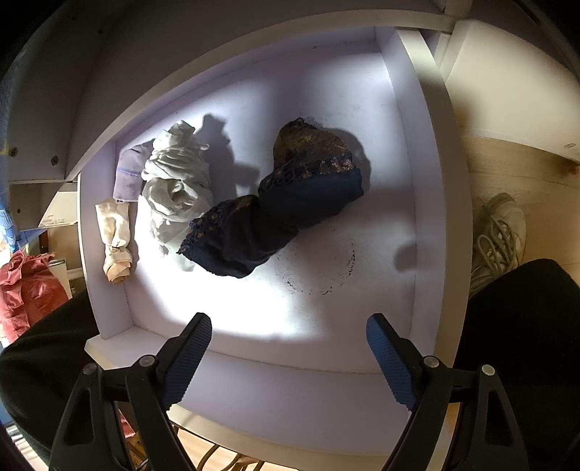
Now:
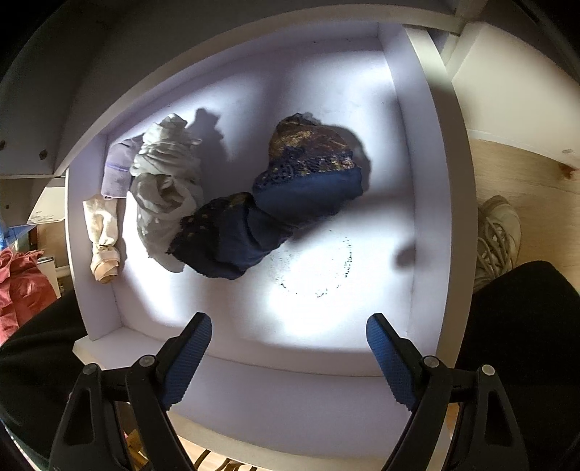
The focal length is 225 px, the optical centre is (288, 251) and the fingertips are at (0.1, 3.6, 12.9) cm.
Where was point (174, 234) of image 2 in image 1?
[185, 235]
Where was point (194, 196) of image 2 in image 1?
[204, 199]
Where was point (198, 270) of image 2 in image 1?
[208, 269]
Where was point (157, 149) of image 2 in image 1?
[167, 155]
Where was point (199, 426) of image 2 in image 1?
[206, 420]
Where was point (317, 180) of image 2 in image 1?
[318, 182]
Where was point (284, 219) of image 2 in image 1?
[288, 220]
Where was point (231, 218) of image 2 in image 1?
[237, 220]
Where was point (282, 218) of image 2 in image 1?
[286, 219]
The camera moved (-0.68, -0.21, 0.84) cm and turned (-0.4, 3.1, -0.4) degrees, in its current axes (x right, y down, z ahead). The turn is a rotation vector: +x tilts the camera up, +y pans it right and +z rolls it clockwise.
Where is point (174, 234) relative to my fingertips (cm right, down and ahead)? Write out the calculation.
Match in image 1: (185, 235)
Lens distortion: small
With the camera's turn undone = (185, 235) rotated by (0.4, -3.1, 0.4) degrees = (170, 232)
Disparity in x = 170 - 174 = -4 px, too small to triangulate
Depth by eye ~ 18.2 cm
Right of the camera ~ -10.1 cm
Down from the camera ~ -1.6 cm
Offset = (right, down, depth) - fingertips = (-10.1, -1.6, 18.2) - (0.1, 3.6, 12.9) = (-10.2, -5.2, 5.3) cm
If I closed now, would that point be between the fingertips? no
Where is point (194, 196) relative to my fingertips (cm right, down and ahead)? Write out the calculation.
Match in image 1: (204, 199)
Lens distortion: small
With the camera's turn undone = (204, 199) rotated by (0.4, -3.1, 0.4) degrees = (190, 196)
Disparity in x = 190 - 194 = -4 px, too small to triangulate
Depth by eye ~ 19.4 cm
Right of the camera ~ -8.8 cm
Down from the camera ~ -5.2 cm
Offset = (right, down, depth) - fingertips = (-8.8, -5.2, 19.4) - (0.1, 3.6, 12.9) = (-8.9, -8.8, 6.5) cm
If I closed now, would that point be between the fingertips? no
